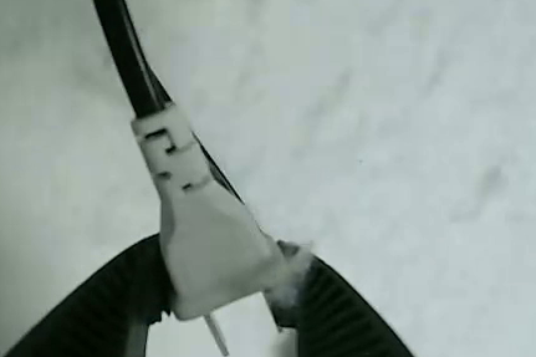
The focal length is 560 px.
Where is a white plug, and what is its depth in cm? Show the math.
Pixel: (220, 259)
Endpoints: (157, 114), (235, 300)
Span in pixels = √((235 − 157)² + (300 − 114)²) = 202 px
True span ≈ 4.2 cm
Distance = focal length × true span ÷ span in pixels = 560 × 4.2 ÷ 202 = 11.6 cm
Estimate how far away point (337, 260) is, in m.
0.21
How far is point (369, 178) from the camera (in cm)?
21.3
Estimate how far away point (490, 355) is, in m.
0.22
